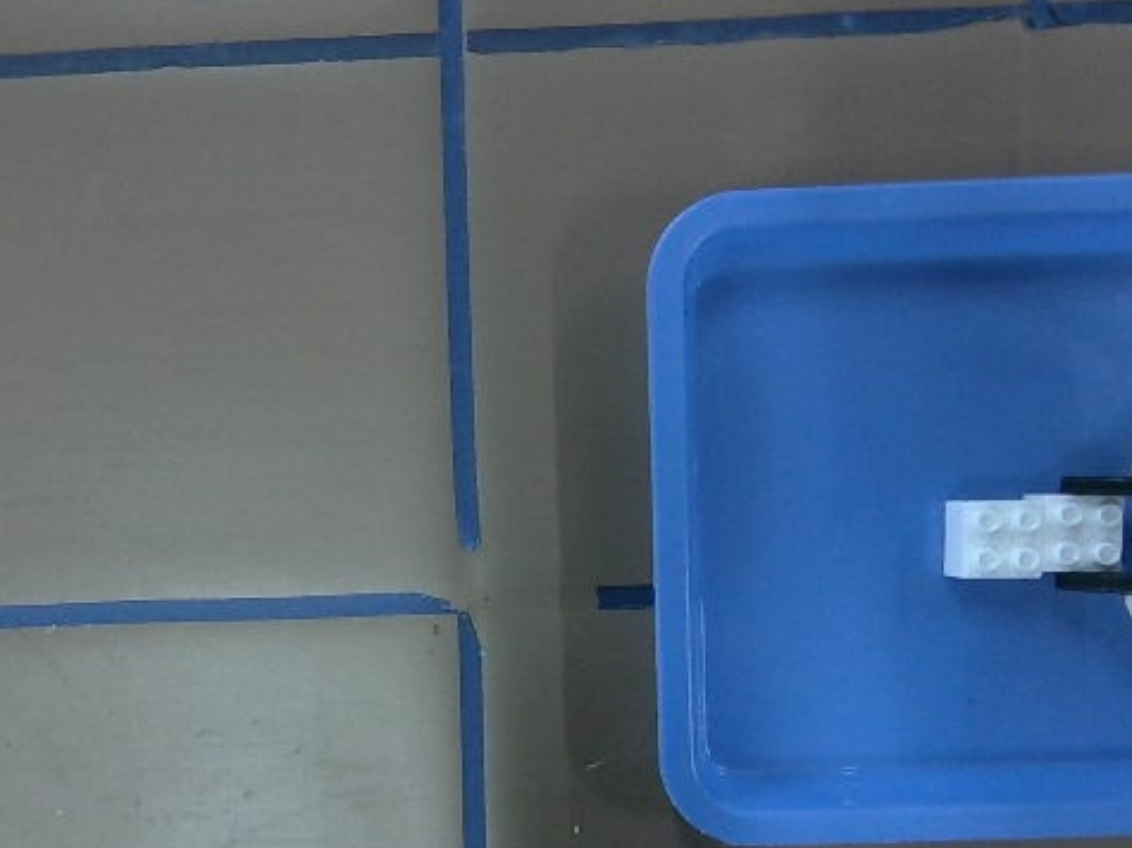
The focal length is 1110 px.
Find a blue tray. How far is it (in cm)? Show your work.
Pixel: (878, 353)
Edges: (911, 186), (926, 838)
Size in pixels = √((926 - 911)² + (838 - 186)²) = 652 px
True size ≈ 26.3 cm
Distance = focal length · true size / size in pixels = 1110 · 26.3 / 652 = 44.8 cm
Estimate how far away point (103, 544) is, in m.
0.490
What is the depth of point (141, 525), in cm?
48.9
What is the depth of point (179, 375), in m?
0.484
